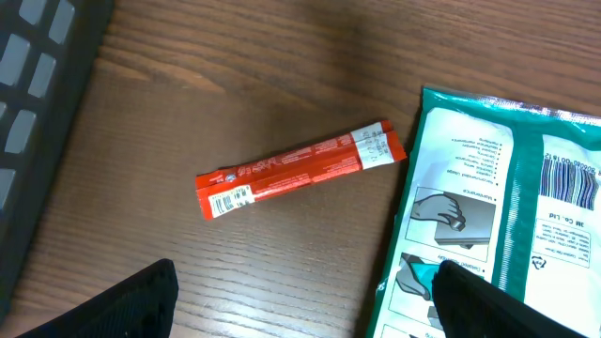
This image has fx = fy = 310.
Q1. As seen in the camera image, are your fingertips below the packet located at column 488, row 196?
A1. yes

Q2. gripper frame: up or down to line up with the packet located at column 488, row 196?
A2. down

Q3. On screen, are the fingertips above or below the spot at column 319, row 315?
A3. above

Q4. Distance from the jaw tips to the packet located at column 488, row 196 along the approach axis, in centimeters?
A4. 10

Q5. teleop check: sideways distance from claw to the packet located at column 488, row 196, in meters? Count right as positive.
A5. 0.12

